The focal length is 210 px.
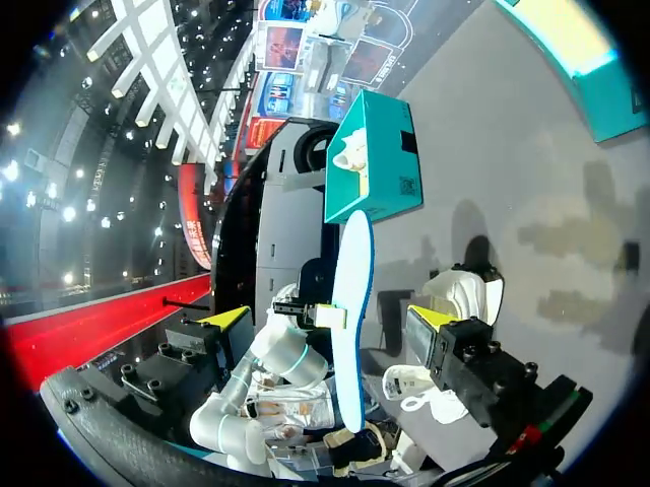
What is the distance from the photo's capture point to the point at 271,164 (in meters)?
2.712

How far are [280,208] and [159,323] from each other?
5.365m

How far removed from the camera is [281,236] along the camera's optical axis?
267.1cm

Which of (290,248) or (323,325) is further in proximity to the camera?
(290,248)

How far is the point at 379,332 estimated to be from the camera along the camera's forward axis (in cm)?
60.3

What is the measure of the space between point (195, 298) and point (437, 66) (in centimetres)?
700.1

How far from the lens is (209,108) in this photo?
5232 mm

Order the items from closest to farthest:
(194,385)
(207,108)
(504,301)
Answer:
(194,385) → (504,301) → (207,108)

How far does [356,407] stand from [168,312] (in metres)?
7.128

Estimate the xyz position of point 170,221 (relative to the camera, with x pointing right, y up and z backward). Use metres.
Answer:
(-4.518, 0.336, -4.903)

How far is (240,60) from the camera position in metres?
5.171

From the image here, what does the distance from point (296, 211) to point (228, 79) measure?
621.5cm

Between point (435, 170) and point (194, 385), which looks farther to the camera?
point (435, 170)

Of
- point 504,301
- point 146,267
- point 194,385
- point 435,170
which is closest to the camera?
point 194,385

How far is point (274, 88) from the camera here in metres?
5.781

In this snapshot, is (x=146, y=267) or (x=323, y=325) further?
(x=146, y=267)

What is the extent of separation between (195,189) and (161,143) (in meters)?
1.714

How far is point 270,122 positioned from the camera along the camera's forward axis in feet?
19.632

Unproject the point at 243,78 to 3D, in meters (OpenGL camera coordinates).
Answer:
(-3.026, 5.451, -5.688)

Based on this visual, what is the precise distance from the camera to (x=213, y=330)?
0.070m

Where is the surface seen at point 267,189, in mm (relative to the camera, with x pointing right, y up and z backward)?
(-797, 573, -2667)

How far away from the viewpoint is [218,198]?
544.5 centimetres

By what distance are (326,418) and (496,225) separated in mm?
1533
